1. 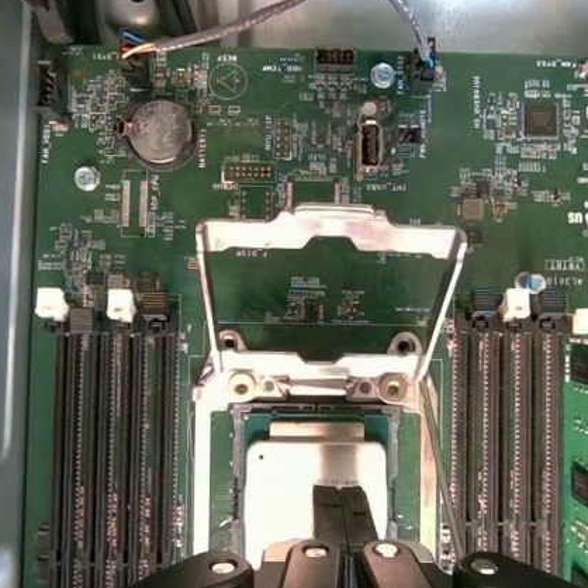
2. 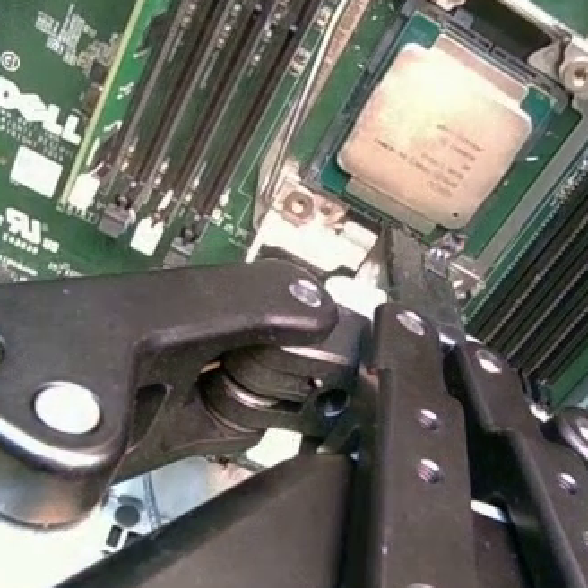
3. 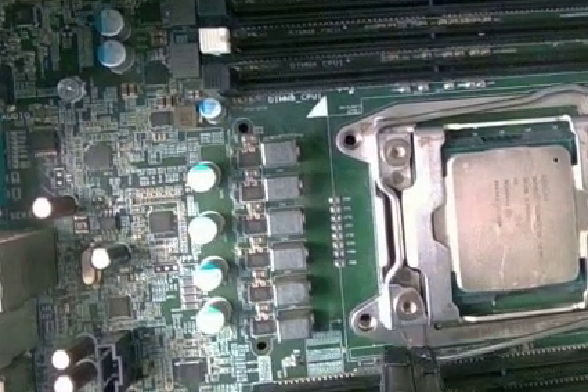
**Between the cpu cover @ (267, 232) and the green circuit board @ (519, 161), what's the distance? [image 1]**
around 10.0 centimeters

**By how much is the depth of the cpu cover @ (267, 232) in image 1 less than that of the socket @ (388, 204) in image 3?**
4.1 centimeters

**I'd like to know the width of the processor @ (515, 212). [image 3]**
around 4.1 centimeters

